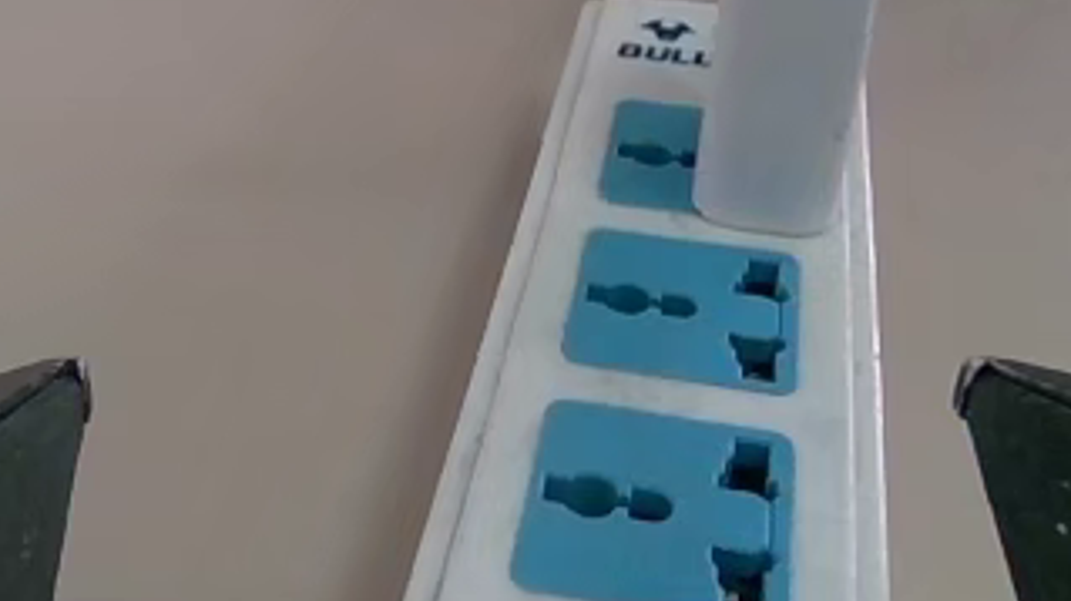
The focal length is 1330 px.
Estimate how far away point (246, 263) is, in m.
0.261
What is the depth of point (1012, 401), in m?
0.096
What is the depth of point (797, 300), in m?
0.199
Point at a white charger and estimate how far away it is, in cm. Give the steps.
Pixel: (797, 52)
Edge pixels: (715, 41), (865, 60)
Apparent span = sqrt((865 - 715)^2 + (60 - 41)^2) = 151 px
Physical span: about 2.2 cm
Depth = focal length * physical span / apparent span = 1330 * 2.2 / 151 = 19.4 cm
